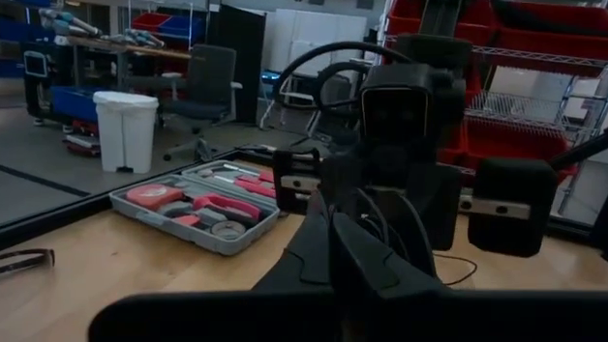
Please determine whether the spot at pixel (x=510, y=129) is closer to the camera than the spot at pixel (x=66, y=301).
No.
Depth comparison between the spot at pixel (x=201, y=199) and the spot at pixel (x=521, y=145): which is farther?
The spot at pixel (x=521, y=145).
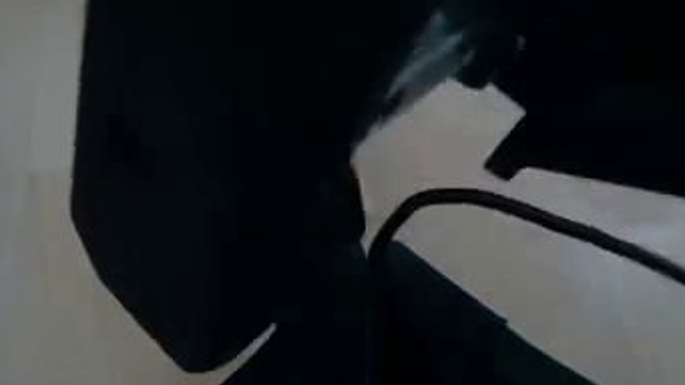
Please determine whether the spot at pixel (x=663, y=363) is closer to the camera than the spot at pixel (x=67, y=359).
No.
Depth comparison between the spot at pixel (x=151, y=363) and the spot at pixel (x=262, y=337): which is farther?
The spot at pixel (x=151, y=363).
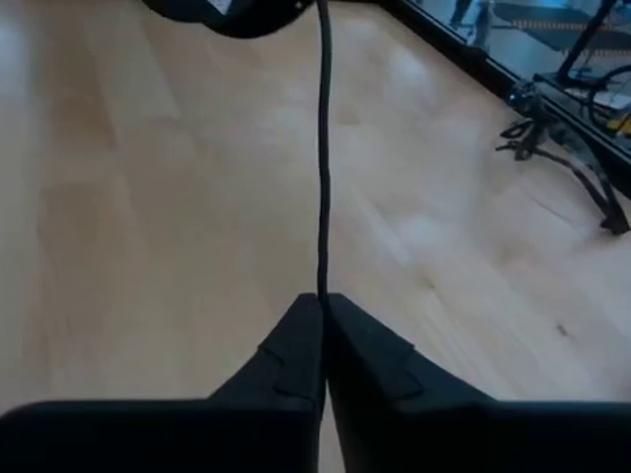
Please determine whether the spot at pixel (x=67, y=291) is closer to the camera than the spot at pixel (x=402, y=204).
Yes.
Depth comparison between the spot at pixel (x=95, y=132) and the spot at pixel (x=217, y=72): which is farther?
The spot at pixel (x=217, y=72).
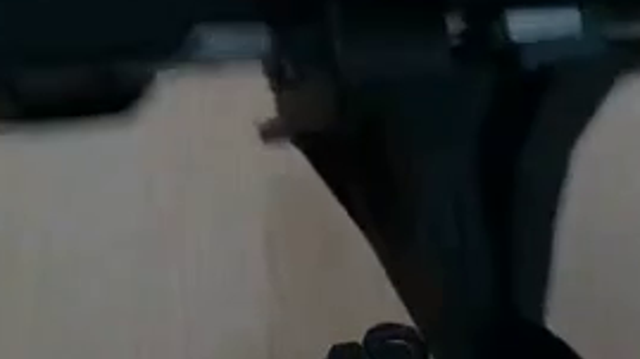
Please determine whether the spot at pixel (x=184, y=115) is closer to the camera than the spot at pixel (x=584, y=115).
No.
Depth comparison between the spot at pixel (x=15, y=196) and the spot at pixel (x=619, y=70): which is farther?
The spot at pixel (x=15, y=196).
